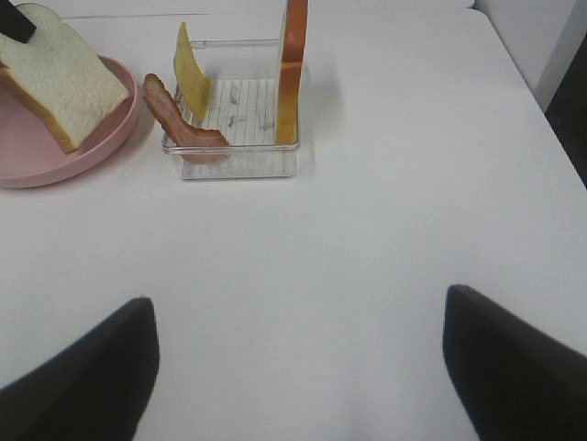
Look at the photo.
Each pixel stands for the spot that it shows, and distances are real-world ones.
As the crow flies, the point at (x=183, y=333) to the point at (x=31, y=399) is 306 mm.
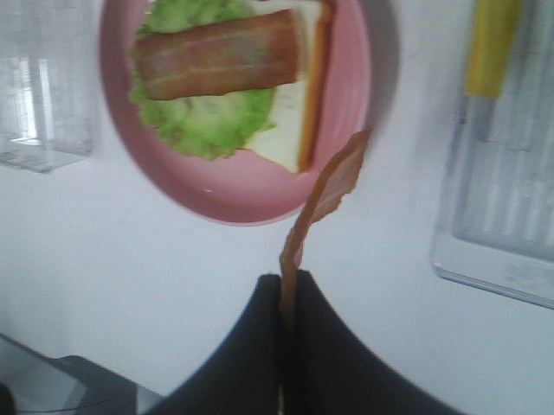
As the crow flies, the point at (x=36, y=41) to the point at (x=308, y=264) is 307 mm.
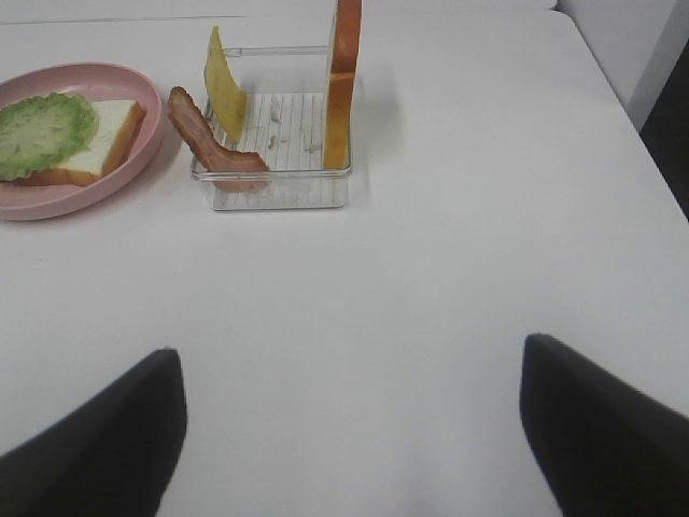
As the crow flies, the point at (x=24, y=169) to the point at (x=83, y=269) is 119 mm.
